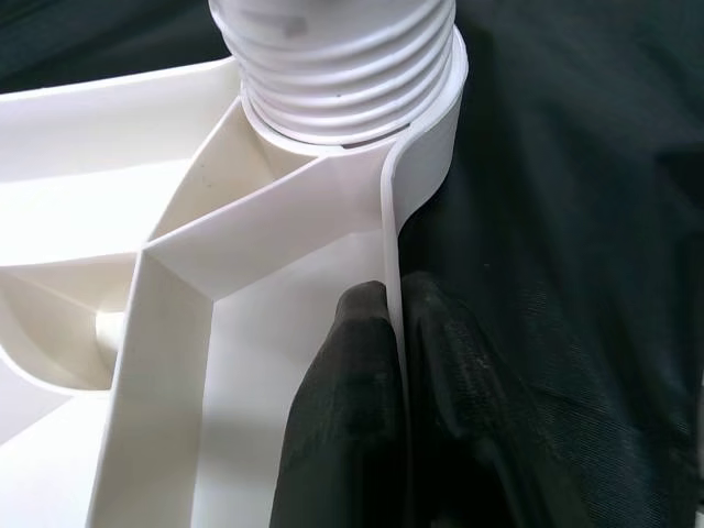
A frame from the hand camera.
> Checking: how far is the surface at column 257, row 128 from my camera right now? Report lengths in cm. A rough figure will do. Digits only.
12
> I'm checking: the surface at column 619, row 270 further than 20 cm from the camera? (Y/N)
N.
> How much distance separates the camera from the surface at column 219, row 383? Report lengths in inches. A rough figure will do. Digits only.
5
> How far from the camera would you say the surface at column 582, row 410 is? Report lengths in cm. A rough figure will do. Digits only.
11
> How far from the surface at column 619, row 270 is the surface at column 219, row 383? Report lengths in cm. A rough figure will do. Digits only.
12
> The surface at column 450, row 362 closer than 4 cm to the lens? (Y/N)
N.
